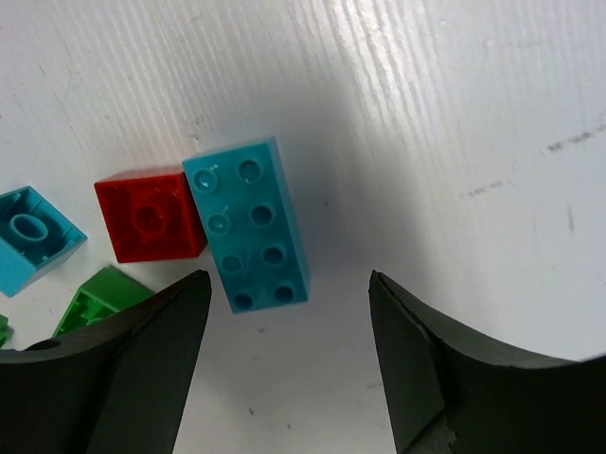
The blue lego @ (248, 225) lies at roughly 13.4 cm from the camera.
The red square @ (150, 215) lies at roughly 13.5 cm from the camera.
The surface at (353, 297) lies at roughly 16.7 cm from the camera.
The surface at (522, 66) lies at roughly 12.8 cm from the camera.
